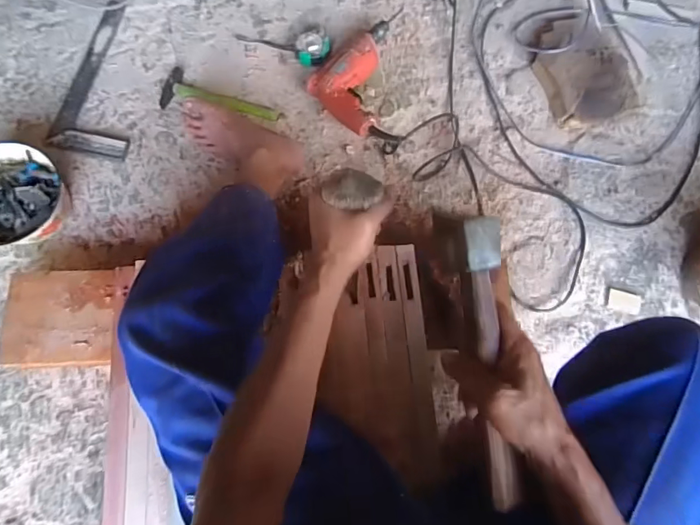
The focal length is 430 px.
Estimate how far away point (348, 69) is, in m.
0.798
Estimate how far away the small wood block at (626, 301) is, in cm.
76.5
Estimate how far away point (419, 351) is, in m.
0.591
